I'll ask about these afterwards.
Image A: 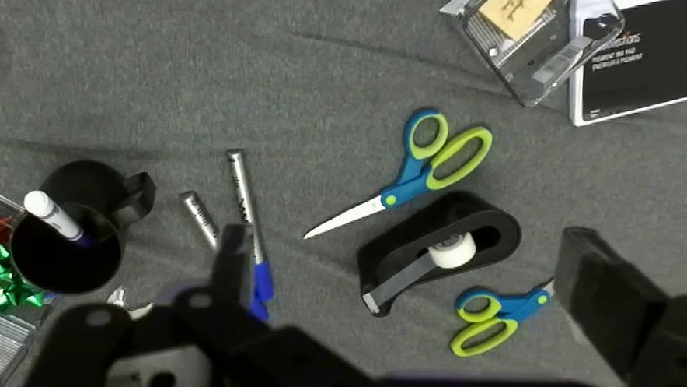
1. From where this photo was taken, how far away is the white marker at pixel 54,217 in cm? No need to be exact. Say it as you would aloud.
forty centimetres
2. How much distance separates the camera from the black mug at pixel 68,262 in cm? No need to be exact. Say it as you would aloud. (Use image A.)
forty-six centimetres
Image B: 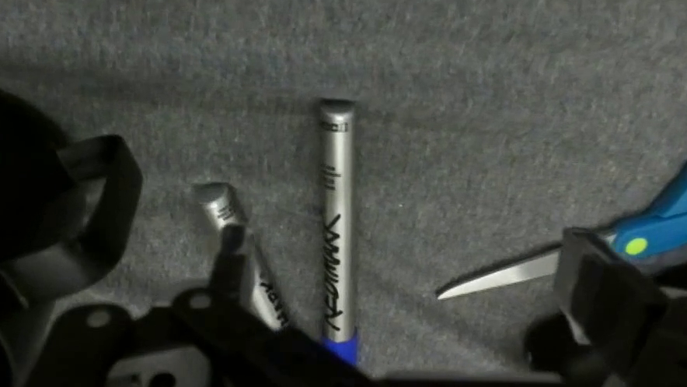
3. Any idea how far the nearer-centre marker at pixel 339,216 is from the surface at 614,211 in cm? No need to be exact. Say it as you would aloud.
thirteen centimetres
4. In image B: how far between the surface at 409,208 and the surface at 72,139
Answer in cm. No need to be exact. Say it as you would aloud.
fourteen centimetres
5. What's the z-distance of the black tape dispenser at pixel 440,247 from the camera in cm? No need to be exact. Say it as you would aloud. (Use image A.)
fifty-six centimetres
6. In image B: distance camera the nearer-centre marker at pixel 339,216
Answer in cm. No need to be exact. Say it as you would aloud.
twenty-four centimetres
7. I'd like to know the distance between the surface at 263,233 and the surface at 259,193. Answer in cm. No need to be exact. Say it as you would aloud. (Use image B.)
two centimetres
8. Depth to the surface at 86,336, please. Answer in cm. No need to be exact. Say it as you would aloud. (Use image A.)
ten centimetres
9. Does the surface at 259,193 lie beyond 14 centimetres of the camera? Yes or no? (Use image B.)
yes
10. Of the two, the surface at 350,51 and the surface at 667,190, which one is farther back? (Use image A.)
the surface at 667,190
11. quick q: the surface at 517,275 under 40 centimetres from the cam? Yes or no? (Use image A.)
no
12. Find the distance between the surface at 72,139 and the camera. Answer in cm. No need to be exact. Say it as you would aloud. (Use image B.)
twenty-two centimetres
